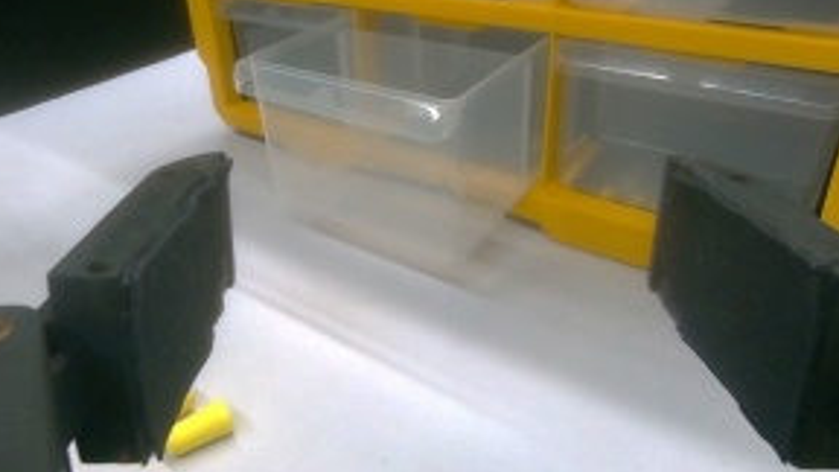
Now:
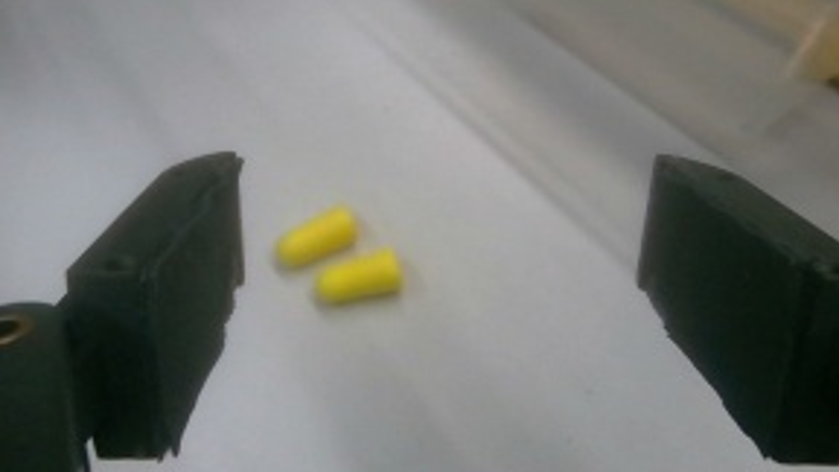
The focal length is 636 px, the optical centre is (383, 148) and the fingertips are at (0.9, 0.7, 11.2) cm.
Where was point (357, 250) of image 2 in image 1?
[195, 411]
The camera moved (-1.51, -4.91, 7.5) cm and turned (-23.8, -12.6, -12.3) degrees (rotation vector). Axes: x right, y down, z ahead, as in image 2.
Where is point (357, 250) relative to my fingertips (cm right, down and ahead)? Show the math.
Same point in image 1: (195, 411)
Lens distortion: small
Corrected for the turn = (195, 411) rotated by (23.8, 12.6, 12.3) degrees = (329, 103)
Parallax in y = 103 - 250 = -147 px
Pixels from centre = 103 - 148 = -45 px
Depth = (focal length * move down - pixels from centre * move ahead) / parallax = (636 * (-4.91) - (-45) * 7.5) / (-147) = (-3122.76 - (-337.5)) / (-147) = -2785.26 / (-147) = 18.9 cm
Right of the camera = (x - centre x) * depth / focal length = (357 - 383) * 18.9 / 636 = -0.8 cm
Down from the camera = (y - centre y) * depth / focal length = (250 - 148) * 18.9 / 636 = 3.0 cm
Offset = (right, down, depth) - fingertips = (-0.8, 3.0, 18.9) - (0.9, 0.7, 11.2) = (-1.7, 2.3, 7.7) cm
If I closed now, would that point be between the fingertips? no
